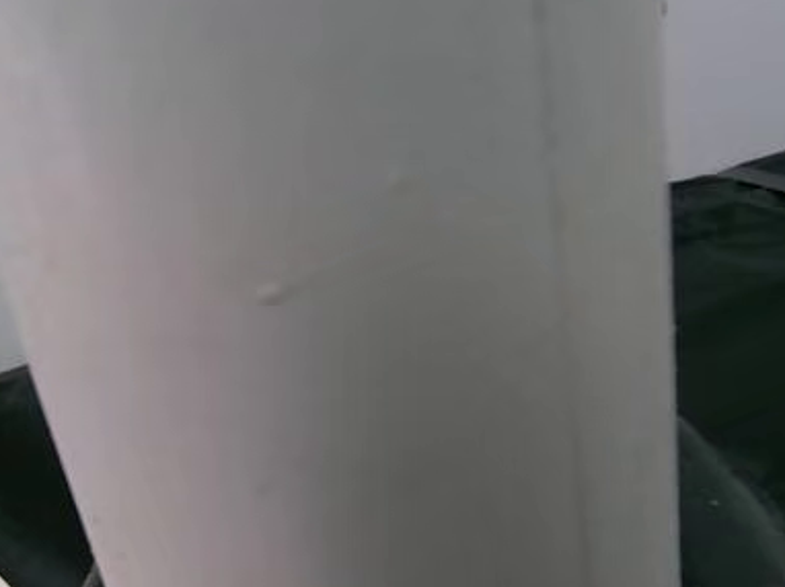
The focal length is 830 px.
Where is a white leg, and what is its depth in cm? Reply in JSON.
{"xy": [315, 169], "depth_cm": 4.8}
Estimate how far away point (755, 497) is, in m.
0.07
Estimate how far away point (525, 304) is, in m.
0.05
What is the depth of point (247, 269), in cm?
5.0
